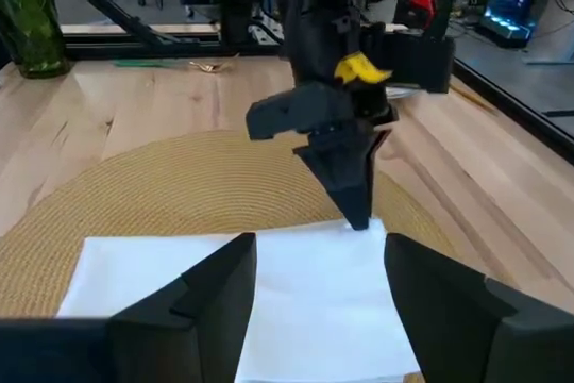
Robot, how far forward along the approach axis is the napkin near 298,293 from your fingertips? 0.116 meters.
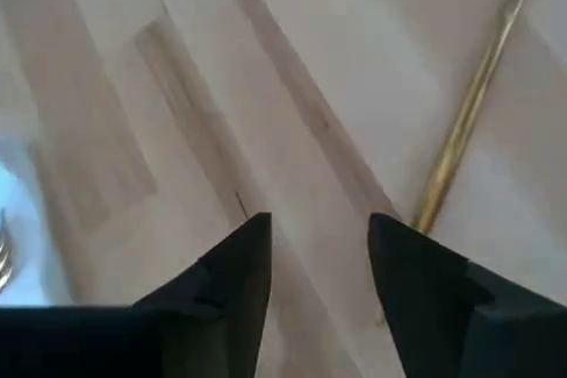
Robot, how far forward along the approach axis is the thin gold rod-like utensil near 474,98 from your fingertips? 0.055 meters.
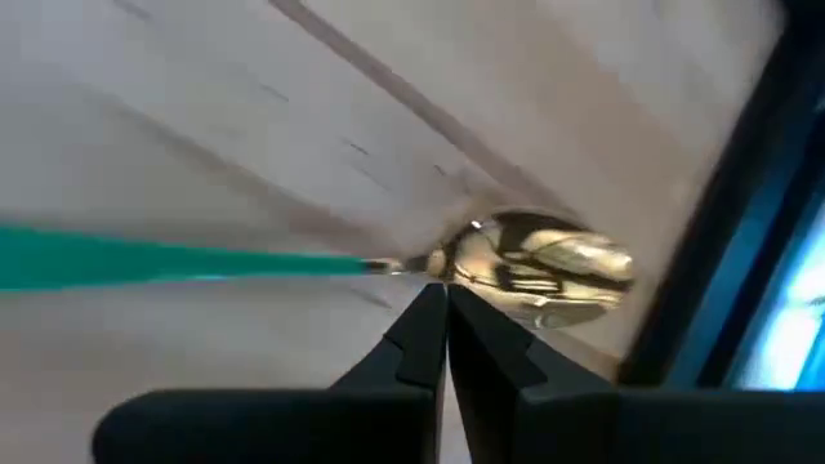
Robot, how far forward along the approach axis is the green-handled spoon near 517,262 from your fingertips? 0.044 meters.
